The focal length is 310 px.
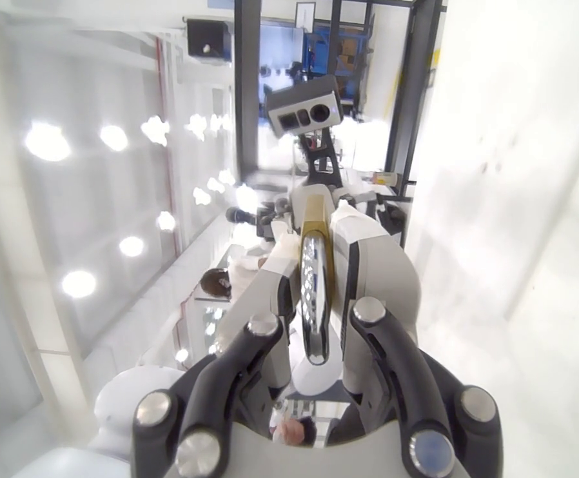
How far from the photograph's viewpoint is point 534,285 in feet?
0.71

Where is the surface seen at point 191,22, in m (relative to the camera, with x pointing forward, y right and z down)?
(3.852, -1.199, -2.623)

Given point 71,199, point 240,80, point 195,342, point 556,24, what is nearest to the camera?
point 556,24

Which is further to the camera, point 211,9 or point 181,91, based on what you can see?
point 181,91

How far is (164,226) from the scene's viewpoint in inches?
224.26

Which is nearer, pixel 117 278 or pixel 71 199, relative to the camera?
pixel 71 199

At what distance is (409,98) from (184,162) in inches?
192.71

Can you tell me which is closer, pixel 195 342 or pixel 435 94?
pixel 435 94

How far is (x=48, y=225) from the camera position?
12.531ft

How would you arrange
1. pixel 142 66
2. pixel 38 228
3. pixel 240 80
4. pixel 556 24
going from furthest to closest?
pixel 142 66 > pixel 38 228 > pixel 240 80 > pixel 556 24

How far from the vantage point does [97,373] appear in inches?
174.91

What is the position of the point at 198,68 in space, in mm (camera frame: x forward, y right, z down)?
(4936, -1410, -2638)

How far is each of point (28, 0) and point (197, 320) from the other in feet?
16.38

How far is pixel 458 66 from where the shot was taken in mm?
372

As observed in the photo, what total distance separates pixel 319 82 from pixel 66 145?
4672mm

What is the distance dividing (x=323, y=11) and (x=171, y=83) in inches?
104.00

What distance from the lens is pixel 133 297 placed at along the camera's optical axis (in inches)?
205.05

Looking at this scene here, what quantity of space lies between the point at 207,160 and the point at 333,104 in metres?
6.15

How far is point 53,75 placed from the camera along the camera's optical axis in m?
3.70

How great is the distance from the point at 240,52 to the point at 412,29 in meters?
0.81

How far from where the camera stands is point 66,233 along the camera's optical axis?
13.262ft

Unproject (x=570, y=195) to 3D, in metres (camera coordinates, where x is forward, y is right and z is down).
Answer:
(0.187, 0.193, -0.031)

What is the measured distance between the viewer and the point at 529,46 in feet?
0.76
